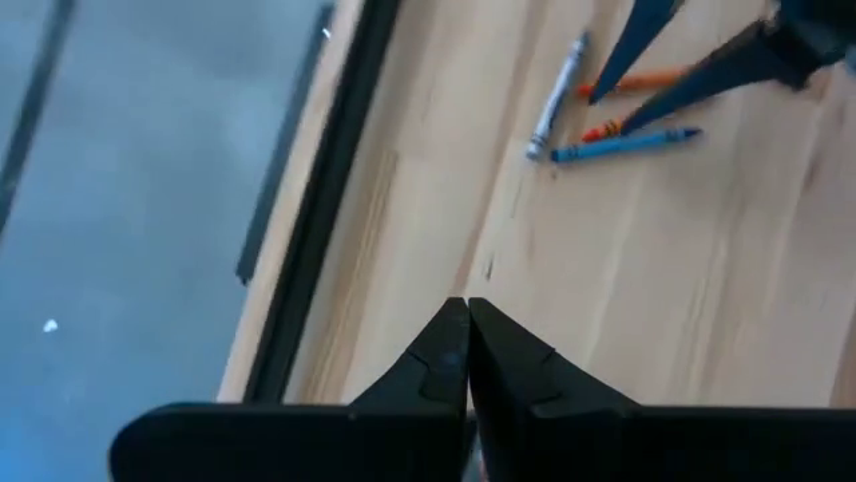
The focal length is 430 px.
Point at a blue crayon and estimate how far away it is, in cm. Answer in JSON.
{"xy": [578, 153], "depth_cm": 27.2}
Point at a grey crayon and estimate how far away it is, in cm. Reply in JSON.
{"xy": [563, 86], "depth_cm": 27.4}
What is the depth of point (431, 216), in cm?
28.6
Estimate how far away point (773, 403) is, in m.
0.255
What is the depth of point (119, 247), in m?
1.252
